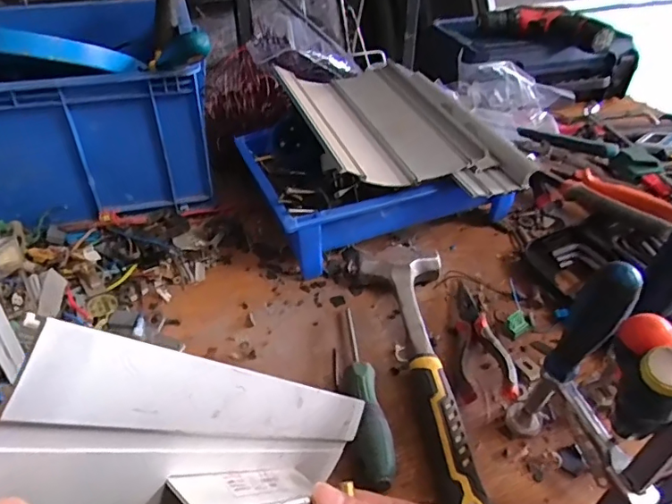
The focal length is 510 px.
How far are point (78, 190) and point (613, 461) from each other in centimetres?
61.3

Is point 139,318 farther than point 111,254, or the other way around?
point 111,254

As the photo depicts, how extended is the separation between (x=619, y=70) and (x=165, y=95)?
77.3 cm

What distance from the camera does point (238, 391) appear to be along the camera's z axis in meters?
0.216

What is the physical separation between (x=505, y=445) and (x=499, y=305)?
0.158m

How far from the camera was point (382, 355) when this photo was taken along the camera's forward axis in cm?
50.2

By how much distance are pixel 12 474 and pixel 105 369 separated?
0.113 feet

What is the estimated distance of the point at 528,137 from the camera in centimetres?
72.9

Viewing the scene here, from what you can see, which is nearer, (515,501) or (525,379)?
(515,501)

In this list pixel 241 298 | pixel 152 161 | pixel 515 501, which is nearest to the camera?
pixel 515 501

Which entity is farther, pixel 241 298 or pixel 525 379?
pixel 241 298

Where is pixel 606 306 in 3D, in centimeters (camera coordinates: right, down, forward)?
(18.0, 3.7, 34.2)

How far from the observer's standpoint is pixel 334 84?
68.9cm

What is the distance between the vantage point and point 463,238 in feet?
2.098

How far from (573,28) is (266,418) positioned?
83.4 cm

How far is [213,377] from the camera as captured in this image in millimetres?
200

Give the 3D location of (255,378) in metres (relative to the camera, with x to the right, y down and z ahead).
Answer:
(-0.036, 0.056, 0.226)

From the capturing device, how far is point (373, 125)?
24.30 inches

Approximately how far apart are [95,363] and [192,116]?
19.79 inches

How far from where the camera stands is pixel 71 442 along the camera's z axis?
0.499 ft

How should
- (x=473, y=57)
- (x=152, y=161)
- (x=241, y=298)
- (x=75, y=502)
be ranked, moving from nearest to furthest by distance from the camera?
(x=75, y=502) < (x=241, y=298) < (x=152, y=161) < (x=473, y=57)

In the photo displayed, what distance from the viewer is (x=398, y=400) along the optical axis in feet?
1.541

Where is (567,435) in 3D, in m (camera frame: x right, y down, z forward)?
(0.197, 0.156, 0.436)
